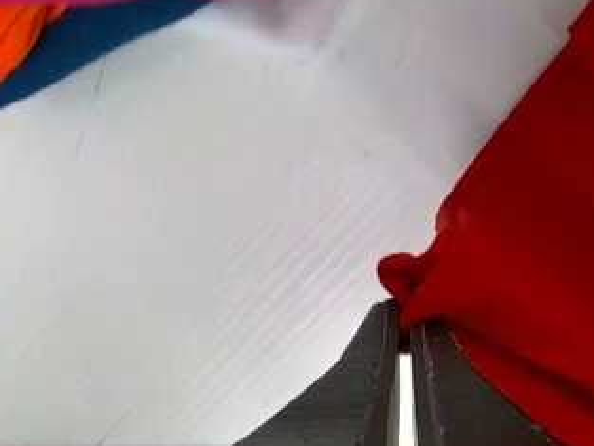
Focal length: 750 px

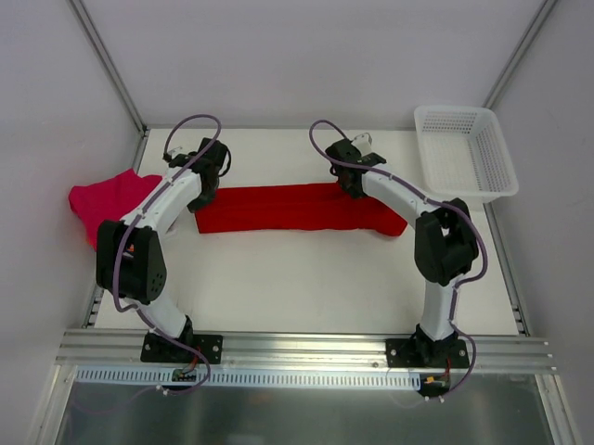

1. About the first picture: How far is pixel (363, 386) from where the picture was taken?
0.099 m.
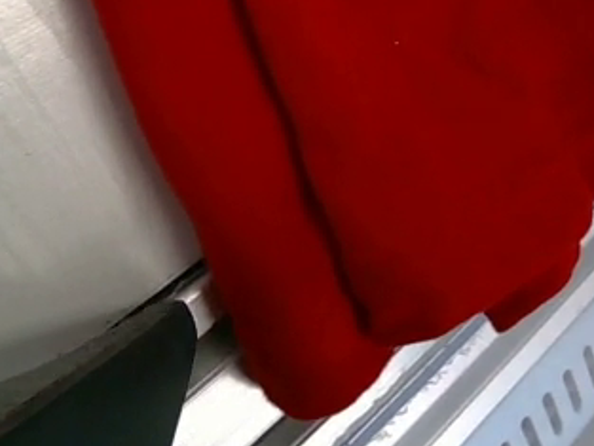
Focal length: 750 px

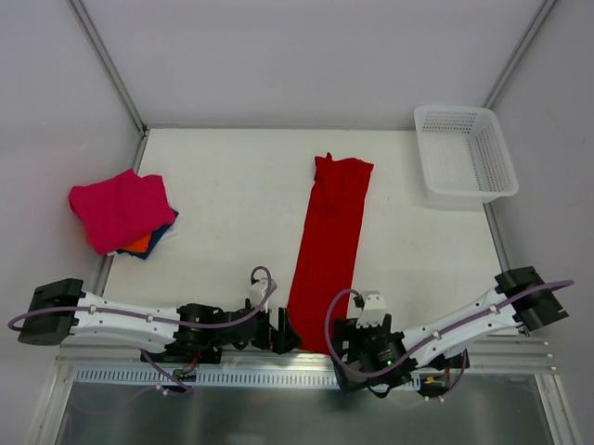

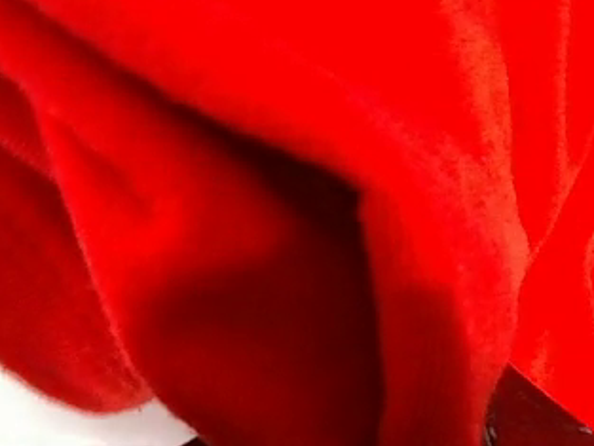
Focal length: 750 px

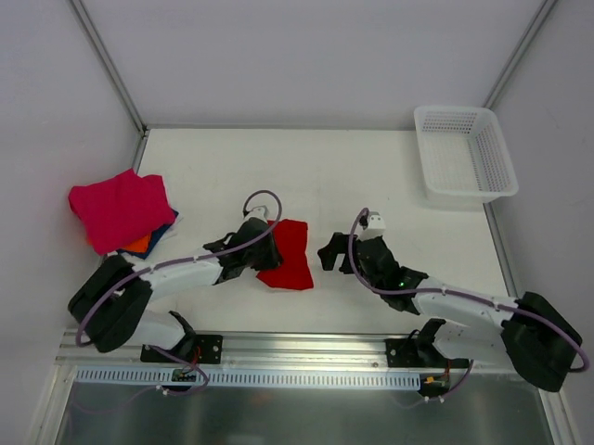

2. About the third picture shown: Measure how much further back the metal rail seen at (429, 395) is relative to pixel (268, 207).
0.041 m.
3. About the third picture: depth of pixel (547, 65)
0.198 m.
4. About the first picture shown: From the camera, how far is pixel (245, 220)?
0.285 m.
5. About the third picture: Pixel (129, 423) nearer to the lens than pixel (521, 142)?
Yes.
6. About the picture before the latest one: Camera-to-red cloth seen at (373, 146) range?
0.091 m.
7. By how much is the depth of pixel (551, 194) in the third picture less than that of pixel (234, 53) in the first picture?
0.095 m.
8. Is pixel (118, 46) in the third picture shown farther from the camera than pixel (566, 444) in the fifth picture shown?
Yes.
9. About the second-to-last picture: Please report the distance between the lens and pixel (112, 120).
0.107 m.
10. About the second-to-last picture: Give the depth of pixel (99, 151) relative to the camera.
0.107 m.
